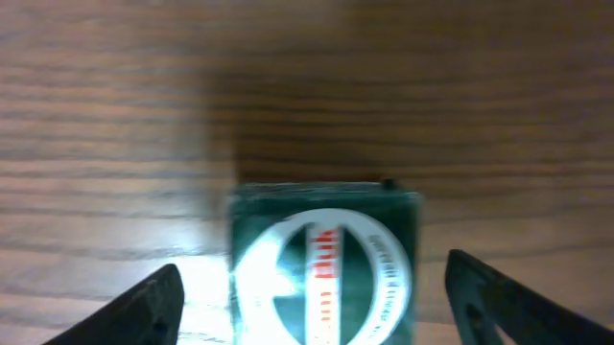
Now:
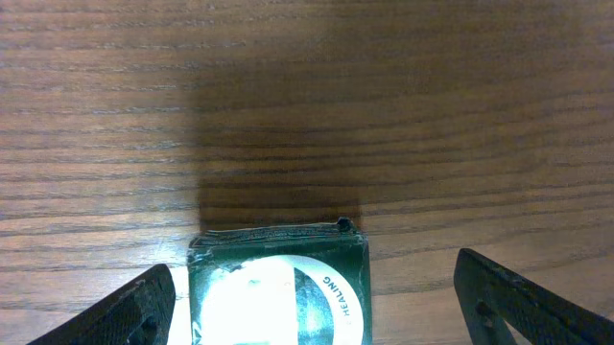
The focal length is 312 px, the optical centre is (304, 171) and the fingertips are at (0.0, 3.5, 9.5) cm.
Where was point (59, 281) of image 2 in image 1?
[90, 226]
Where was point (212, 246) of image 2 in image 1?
[254, 196]
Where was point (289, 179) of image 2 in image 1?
[331, 134]
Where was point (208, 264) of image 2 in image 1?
[250, 213]
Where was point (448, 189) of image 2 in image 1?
[502, 154]
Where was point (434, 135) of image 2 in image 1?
[492, 96]
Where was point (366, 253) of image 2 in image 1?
[416, 211]
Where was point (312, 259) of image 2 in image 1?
[359, 213]
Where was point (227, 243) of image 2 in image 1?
[270, 194]
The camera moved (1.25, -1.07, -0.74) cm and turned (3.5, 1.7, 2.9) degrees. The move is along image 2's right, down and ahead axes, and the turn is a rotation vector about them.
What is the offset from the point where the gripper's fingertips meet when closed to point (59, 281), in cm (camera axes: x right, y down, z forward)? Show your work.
Same point in image 1: (90, 226)
Lens distortion: small
Without the rotation = (90, 226) rotated by (-3.5, -1.7, -2.9) degrees = (77, 259)
Disparity in y = 259 - 281 = -22 px
Pixels from centre = 259 - 171 = 88 px
Depth = (focal length * move down - pixels from centre * move ahead) / disparity = (312 * (-1.07) - 88 * (-0.74)) / (-22) = (-333.84 - (-65.12)) / (-22) = -268.72 / (-22) = 12.2 cm
Right of the camera: about -9.7 cm
Down from the camera: about 4.4 cm
Offset = (right, down, depth) - fingertips = (-9.7, 4.4, 12.2) - (0.0, 3.5, 9.5) = (-9.7, 0.9, 2.7) cm
Between the fingers? no
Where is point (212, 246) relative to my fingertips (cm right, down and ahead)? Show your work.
Same point in image 1: (254, 196)
Lens distortion: small
Without the rotation = (254, 196) rotated by (-3.5, -1.7, -2.9) degrees = (246, 218)
Disparity in x = 246 - 212 = 34 px
Pixels from centre = 246 - 304 = -58 px
Depth = (focal length * move right - pixels from centre * move ahead) / disparity = (312 * 1.25 - (-58) * (-0.74)) / 34 = (390 - 42.92) / 34 = 347.08 / 34 = 10.2 cm
Right of the camera = (x - centre x) * depth / focal length = (212 - 304) * 10.2 / 312 = -3.0 cm
Down from the camera = (y - centre y) * depth / focal length = (246 - 171) * 10.2 / 312 = 2.5 cm
Offset = (right, down, depth) - fingertips = (-3.0, 2.5, 10.2) - (0.0, 3.5, 9.5) = (-3.0, -1.0, 0.7) cm
Between the fingers? maybe
